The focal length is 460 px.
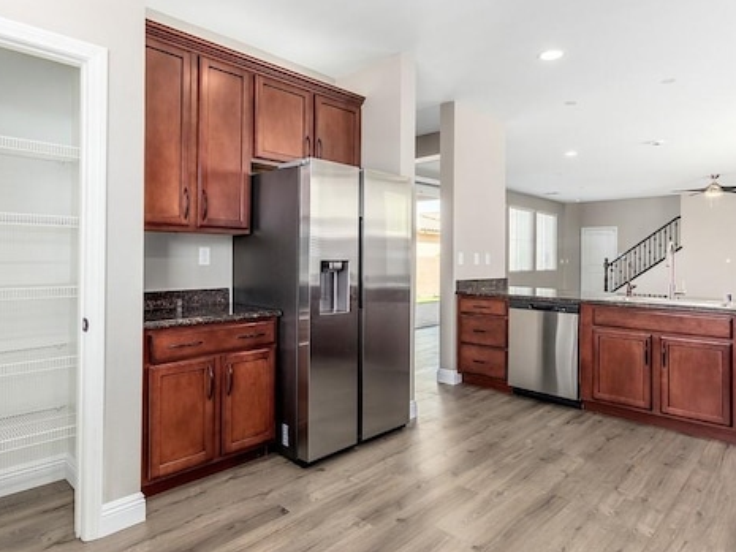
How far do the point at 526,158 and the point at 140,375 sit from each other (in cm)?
658

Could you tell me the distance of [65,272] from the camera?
8.86ft

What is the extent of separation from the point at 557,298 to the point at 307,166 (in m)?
2.56

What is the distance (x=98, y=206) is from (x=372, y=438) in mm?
2243

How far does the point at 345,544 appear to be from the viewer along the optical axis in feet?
6.87

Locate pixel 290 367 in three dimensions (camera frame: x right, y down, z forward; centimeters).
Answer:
(-48, 56, 290)

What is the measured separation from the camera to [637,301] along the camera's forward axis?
3683 millimetres

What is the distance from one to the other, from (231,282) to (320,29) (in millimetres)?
1910

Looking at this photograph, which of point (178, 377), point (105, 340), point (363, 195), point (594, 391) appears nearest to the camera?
point (105, 340)

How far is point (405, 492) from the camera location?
2.55m

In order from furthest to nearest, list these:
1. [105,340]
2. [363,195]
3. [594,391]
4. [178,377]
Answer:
[594,391] → [363,195] → [178,377] → [105,340]

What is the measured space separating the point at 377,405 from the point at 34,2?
2.83m

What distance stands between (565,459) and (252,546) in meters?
1.96

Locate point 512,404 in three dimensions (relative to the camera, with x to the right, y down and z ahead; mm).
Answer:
(1261, 1117, 4094)

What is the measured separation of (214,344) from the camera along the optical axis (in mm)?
2665

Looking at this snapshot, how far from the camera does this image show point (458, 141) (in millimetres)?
4746

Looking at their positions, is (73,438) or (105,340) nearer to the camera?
(105,340)

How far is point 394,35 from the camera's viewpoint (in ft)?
10.8

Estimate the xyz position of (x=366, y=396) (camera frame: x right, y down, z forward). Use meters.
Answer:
(-0.01, 0.81, 3.16)

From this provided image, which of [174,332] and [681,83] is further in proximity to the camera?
[681,83]

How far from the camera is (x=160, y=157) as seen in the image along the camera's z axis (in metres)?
2.62

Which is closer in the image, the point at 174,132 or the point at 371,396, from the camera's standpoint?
the point at 174,132

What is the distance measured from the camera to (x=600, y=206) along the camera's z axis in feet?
40.2
